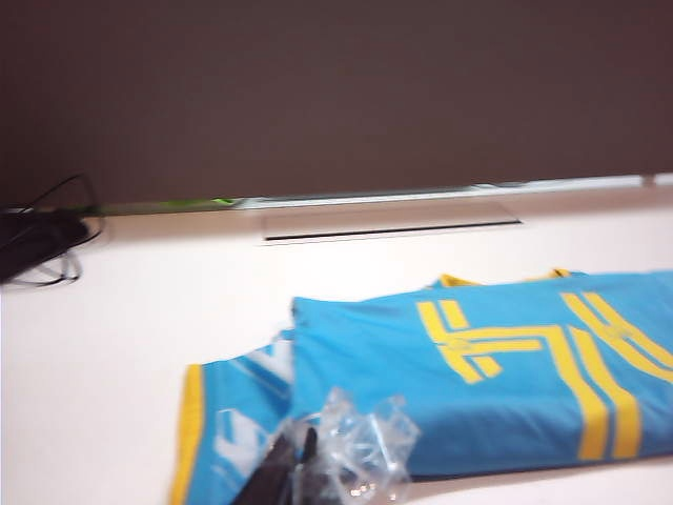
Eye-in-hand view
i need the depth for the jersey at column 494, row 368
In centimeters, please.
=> 37.1 cm
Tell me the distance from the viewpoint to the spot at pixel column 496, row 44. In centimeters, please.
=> 68.5 cm
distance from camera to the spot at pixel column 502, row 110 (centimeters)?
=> 73.4 cm
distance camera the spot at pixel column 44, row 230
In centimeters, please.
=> 60.9 cm
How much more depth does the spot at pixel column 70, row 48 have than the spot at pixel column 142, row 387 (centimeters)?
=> 22.9 cm
